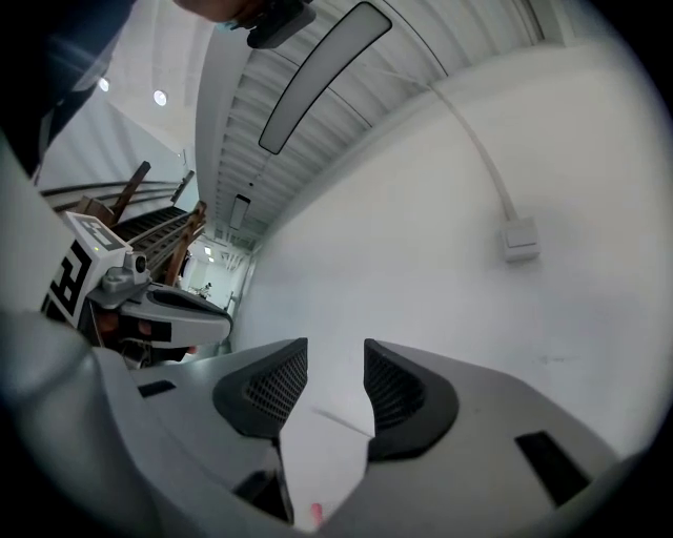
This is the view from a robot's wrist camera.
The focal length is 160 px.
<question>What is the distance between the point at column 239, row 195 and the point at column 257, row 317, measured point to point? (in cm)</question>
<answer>159.9 centimeters.</answer>
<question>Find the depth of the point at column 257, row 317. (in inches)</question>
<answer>68.3 inches.</answer>
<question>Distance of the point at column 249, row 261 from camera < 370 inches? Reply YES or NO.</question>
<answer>YES.</answer>
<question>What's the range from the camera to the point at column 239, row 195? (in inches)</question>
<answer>73.8 inches.</answer>
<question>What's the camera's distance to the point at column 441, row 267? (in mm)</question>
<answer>405 millimeters.</answer>
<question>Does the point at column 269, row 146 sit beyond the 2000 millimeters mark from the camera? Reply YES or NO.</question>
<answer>NO.</answer>
